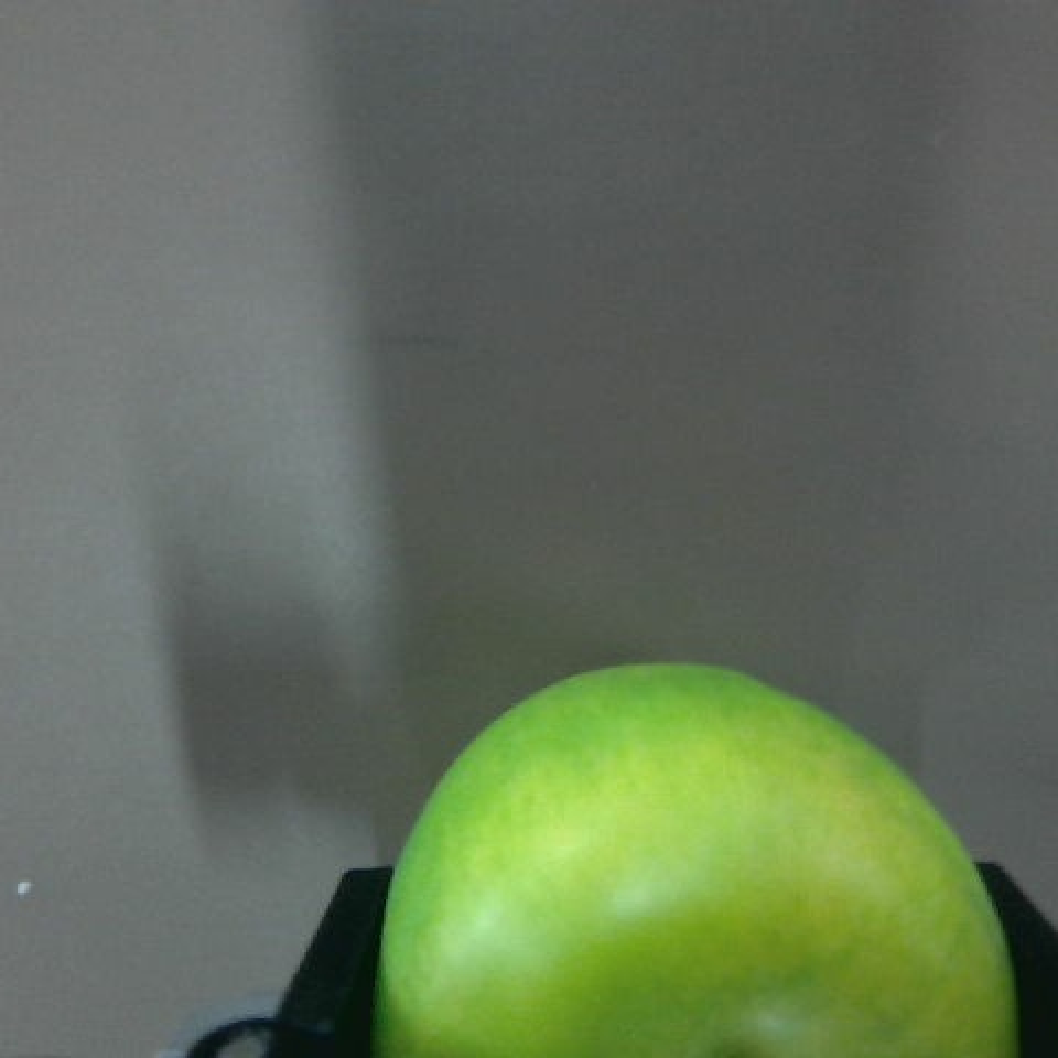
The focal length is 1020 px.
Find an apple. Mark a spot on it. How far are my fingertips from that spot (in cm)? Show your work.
Where the fingertips would meet: at (667, 899), depth ≈ 16.0 cm
Apple: at (666, 860), depth ≈ 11.8 cm
Forward = object depth - fingertip depth = 11.8 - 16.0 = -4.2 cm
Right of the fingertips ≈ -0.3 cm
Down from the fingertips ≈ -2.0 cm
Distance = √(forward² + right² + down²) = √((-4.2)² + (-0.3)² + (-2.0)²) = 4.7 cm
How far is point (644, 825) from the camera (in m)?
0.120
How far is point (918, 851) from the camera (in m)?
0.127
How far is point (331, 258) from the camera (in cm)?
15.2
